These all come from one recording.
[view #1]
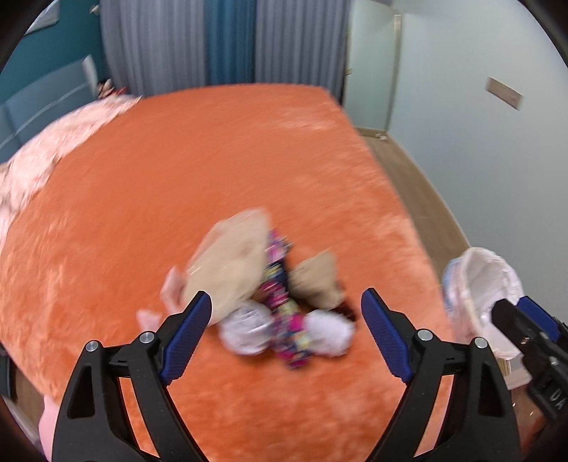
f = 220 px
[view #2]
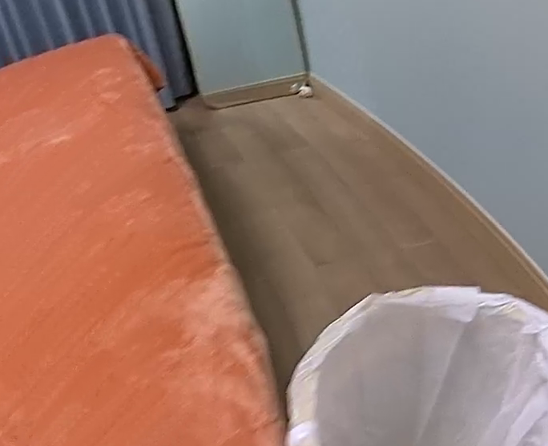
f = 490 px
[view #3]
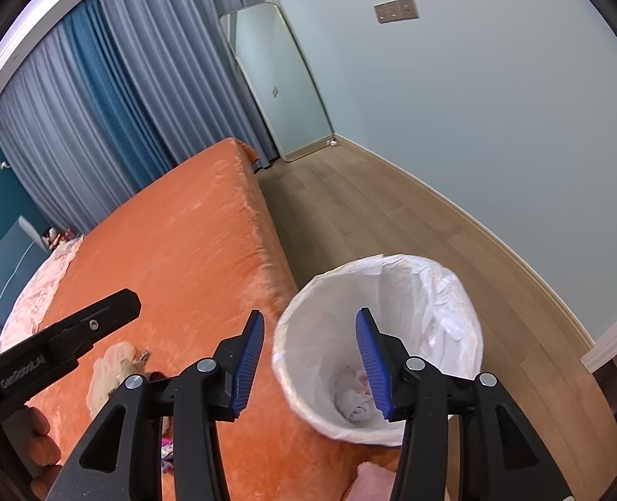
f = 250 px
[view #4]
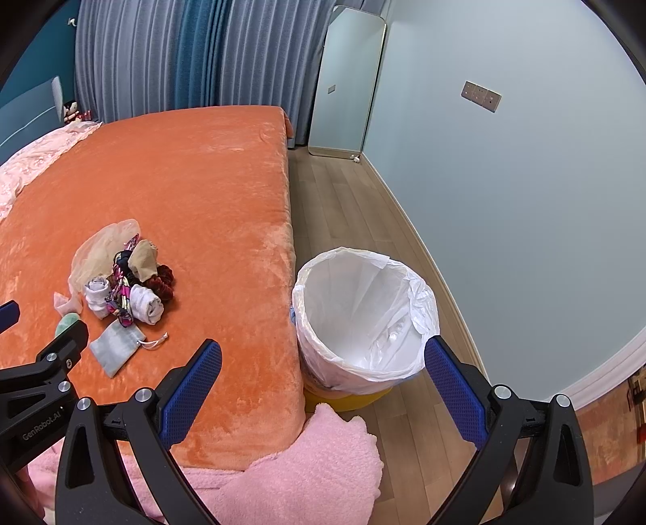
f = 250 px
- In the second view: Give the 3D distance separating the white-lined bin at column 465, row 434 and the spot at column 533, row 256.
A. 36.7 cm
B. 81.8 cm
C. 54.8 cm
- B. 81.8 cm
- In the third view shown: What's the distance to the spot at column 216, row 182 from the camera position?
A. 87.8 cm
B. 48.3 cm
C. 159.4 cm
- A. 87.8 cm
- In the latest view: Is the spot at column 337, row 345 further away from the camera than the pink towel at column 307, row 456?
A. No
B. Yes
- B. Yes
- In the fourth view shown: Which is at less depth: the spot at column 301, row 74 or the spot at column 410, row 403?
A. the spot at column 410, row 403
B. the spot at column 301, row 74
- A. the spot at column 410, row 403
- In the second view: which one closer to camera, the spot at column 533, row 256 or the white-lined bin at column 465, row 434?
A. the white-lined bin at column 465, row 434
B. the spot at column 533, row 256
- A. the white-lined bin at column 465, row 434
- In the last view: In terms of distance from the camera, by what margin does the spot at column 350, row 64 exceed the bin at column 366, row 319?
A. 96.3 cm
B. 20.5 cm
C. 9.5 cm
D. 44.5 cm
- A. 96.3 cm
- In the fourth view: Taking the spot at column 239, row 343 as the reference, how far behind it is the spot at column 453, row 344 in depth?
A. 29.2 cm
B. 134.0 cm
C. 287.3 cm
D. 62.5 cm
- D. 62.5 cm
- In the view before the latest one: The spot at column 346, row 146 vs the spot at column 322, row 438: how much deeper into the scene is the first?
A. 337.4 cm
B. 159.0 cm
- B. 159.0 cm
